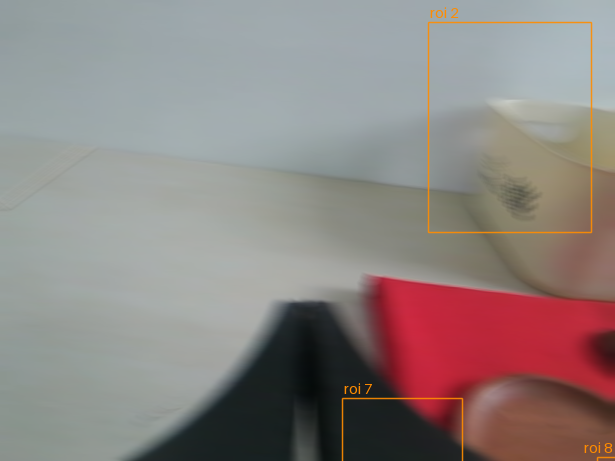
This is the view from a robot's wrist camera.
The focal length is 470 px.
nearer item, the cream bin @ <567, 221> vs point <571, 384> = Point <571, 384>
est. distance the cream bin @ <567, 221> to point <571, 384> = 161 mm
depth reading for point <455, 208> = 608 mm
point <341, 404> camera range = 72 mm
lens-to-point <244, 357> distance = 350 mm
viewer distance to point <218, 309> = 393 mm
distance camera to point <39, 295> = 389 mm
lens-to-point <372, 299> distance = 411 mm
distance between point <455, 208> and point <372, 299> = 251 mm
